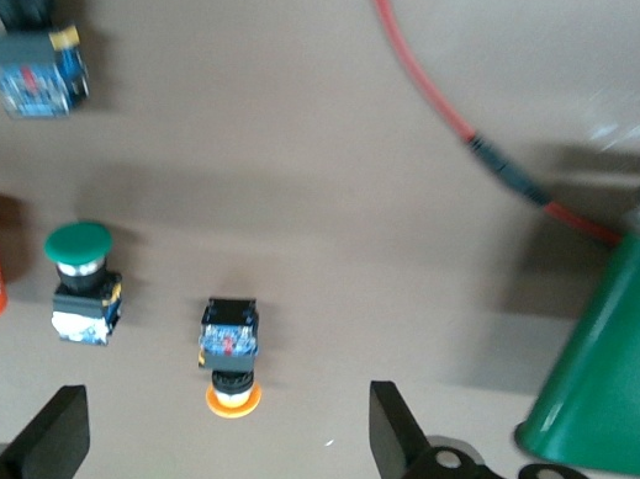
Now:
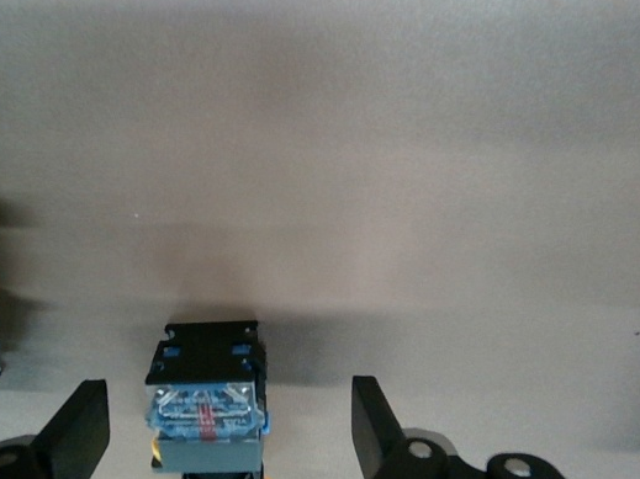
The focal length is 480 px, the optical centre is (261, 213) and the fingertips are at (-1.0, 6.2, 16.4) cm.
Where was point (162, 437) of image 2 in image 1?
[205, 351]
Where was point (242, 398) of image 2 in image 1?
[246, 335]
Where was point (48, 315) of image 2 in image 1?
[150, 288]
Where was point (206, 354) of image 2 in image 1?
[229, 313]
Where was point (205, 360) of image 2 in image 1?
[229, 315]
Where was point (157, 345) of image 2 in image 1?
[206, 306]
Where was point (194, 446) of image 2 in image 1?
[220, 357]
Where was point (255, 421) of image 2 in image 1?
[251, 346]
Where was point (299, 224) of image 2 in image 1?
[276, 253]
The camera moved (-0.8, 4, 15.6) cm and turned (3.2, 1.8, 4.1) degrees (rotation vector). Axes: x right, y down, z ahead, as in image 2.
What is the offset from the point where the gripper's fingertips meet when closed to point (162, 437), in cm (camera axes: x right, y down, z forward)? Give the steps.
Same point in image 1: (205, 351)
Lens distortion: small
Without the rotation = (205, 351) rotated by (-3.2, -1.8, -4.1) degrees = (200, 385)
Parallax in y = 385 - 437 = -52 px
Pixels from centre = 385 - 213 = 172 px
Depth = (focal length × move down - pixels from centre × move ahead) / parallax = (480 × 4 - 172 × 15.6) / (-52) = (1920 - 2683.2) / (-52) = -763.2 / (-52) = 14.7 cm
Right of the camera = (x - centre x) × depth / focal length = (162 - 261) × 14.7 / 480 = -3.0 cm
Down from the camera = (y - centre y) × depth / focal length = (437 - 213) × 14.7 / 480 = 6.9 cm
Offset = (right, down, depth) - fingertips = (-3.0, 6.9, 14.7) - (-1.0, 6.2, 16.4) = (-2.0, 0.7, -1.7) cm
Between the fingers? maybe
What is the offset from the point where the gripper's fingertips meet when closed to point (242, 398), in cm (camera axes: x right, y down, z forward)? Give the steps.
Same point in image 1: (246, 335)
Lens distortion: small
Without the rotation = (246, 335) rotated by (-3.2, -1.8, -4.1) degrees = (240, 365)
Parallax in y = 365 - 398 = -33 px
Pixels from centre = 365 - 213 = 152 px
Depth = (focal length × move down - pixels from centre × move ahead) / parallax = (480 × 4 - 152 × 15.6) / (-33) = (1920 - 2371.2) / (-33) = -451.2 / (-33) = 13.7 cm
Right of the camera = (x - centre x) × depth / focal length = (242 - 261) × 13.7 / 480 = -0.5 cm
Down from the camera = (y - centre y) × depth / focal length = (398 - 213) × 13.7 / 480 = 5.3 cm
Offset = (right, down, depth) - fingertips = (-0.5, 5.3, 13.7) - (-1.0, 6.2, 16.4) = (0.5, -0.9, -2.7) cm
Between the fingers? maybe
